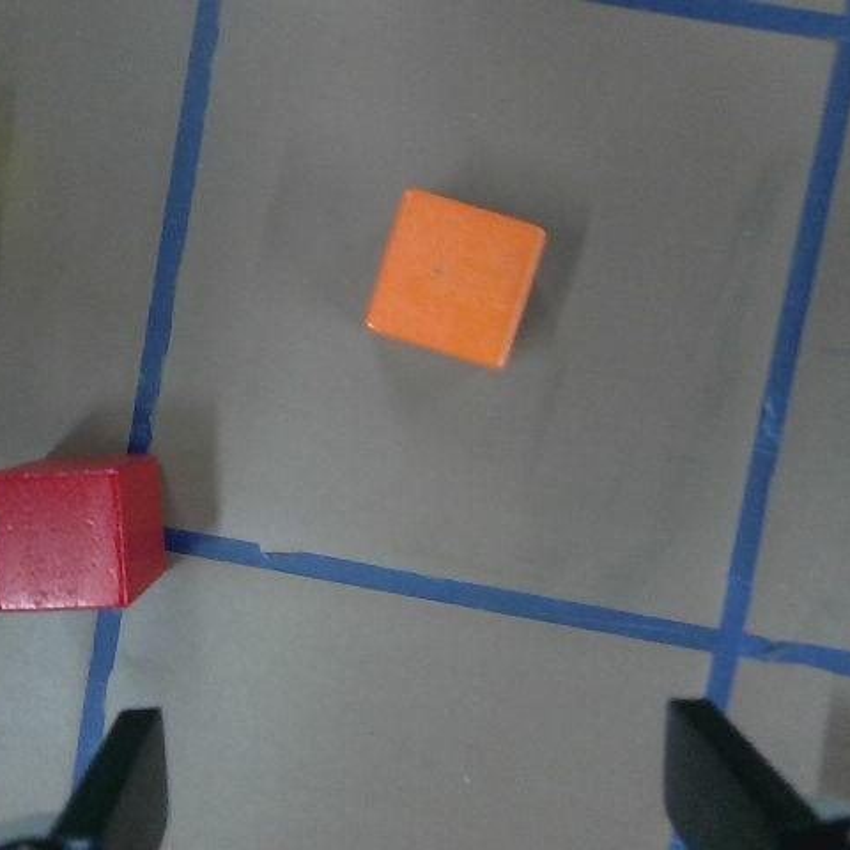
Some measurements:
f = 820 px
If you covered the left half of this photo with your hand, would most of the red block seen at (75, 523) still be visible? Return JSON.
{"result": "no"}
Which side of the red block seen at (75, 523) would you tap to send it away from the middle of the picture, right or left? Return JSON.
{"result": "right"}
